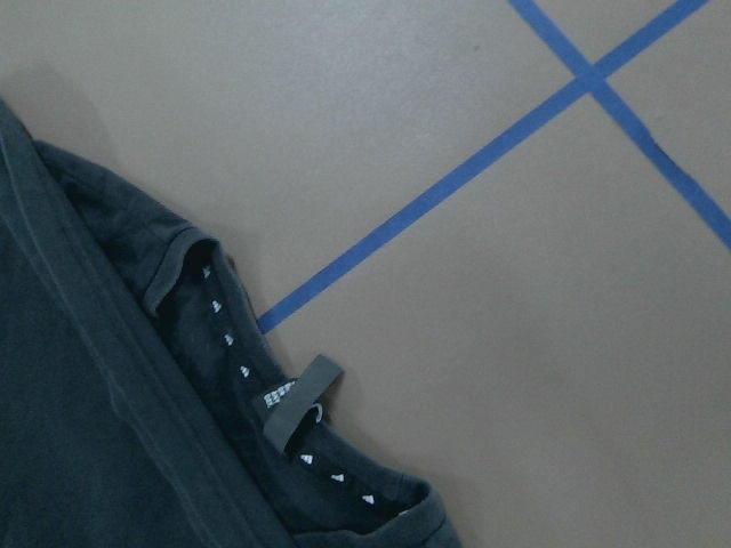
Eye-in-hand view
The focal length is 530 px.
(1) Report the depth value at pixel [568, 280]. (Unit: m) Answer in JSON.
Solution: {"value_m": 0.266}
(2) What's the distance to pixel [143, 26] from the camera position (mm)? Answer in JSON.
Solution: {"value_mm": 333}
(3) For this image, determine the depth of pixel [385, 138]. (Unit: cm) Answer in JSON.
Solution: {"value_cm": 29.3}
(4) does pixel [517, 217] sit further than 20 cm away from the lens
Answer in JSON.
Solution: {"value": true}
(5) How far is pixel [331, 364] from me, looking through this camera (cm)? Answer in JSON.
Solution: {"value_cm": 28.4}
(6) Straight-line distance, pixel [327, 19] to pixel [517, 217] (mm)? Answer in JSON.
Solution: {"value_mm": 160}
